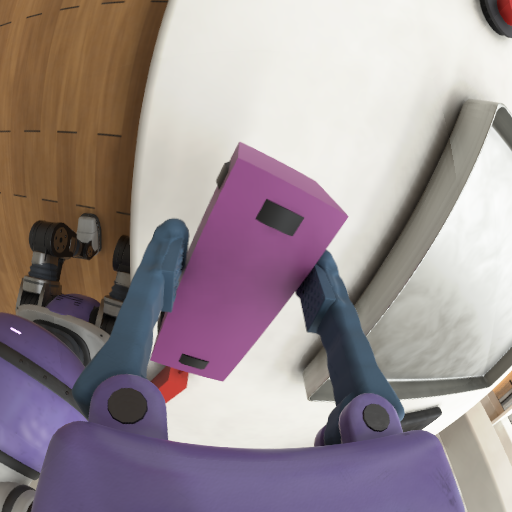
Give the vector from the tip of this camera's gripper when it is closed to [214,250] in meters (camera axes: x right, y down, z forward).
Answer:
(-0.013, -0.004, -0.020)

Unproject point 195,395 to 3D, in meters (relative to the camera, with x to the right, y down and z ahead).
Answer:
(-0.116, 0.267, 0.444)

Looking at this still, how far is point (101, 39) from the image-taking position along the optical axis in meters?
0.64

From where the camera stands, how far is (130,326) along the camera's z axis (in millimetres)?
69

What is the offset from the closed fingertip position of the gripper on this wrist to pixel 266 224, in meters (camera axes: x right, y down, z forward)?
(0.010, -0.015, -0.027)

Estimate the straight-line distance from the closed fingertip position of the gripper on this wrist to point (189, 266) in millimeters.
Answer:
30

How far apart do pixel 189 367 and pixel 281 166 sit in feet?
0.46

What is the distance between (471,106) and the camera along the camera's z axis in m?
0.18

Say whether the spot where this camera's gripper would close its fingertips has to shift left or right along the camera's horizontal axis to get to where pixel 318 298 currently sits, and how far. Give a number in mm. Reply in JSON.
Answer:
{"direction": "right", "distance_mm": 33}

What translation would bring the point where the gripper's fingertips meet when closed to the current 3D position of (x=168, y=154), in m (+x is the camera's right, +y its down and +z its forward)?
(-0.077, -0.097, 0.089)

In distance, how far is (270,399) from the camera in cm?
46.1

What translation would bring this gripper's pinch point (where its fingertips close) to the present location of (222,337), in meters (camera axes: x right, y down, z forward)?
(-0.014, 0.046, 0.010)

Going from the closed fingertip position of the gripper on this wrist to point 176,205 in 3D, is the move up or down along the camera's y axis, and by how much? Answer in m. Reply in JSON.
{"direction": "up", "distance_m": 0.052}

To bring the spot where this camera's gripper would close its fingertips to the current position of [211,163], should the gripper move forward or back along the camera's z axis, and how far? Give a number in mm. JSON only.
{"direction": "forward", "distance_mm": 97}

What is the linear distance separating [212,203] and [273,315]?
6.7cm

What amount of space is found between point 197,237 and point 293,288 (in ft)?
0.18

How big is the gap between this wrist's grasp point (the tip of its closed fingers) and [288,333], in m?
0.25

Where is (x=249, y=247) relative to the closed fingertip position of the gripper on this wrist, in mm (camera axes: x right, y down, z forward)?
(3, -5, -20)

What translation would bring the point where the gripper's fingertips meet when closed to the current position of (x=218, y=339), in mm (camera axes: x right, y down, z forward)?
(-16, 47, 11)

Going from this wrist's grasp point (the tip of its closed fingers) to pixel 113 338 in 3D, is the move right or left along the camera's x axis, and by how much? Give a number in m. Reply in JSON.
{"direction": "left", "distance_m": 0.034}
